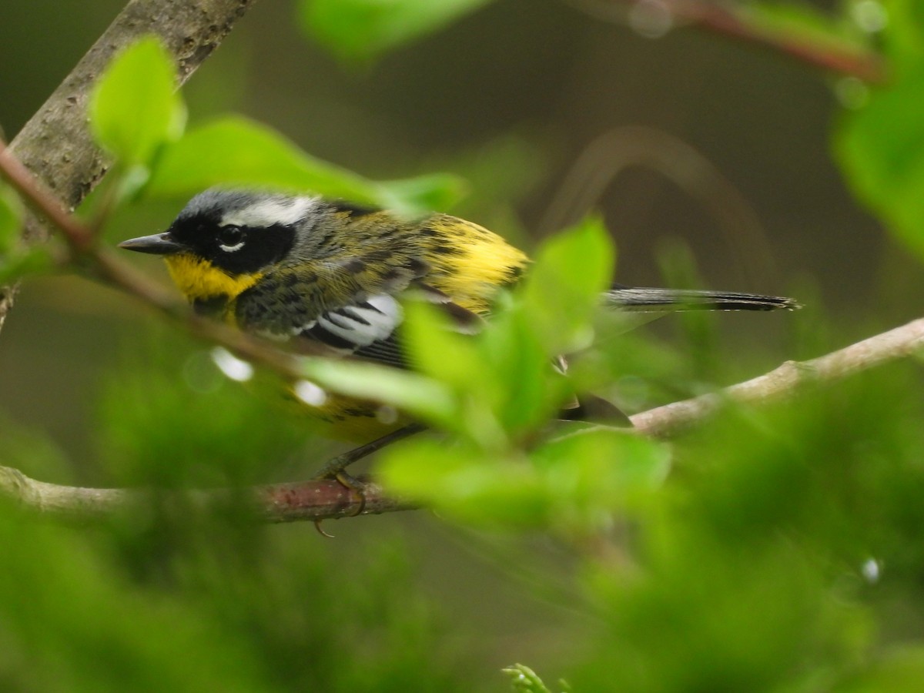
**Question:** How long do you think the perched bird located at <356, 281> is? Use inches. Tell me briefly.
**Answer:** In real life, the perched bird located at <356, 281> is about 5 in long.

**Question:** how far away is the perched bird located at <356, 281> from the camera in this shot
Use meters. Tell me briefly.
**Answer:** The perched bird located at <356, 281> is at a depth of 0.30 m.

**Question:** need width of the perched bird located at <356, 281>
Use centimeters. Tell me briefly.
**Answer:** Side to side, the width of the perched bird located at <356, 281> is about 4 cm.

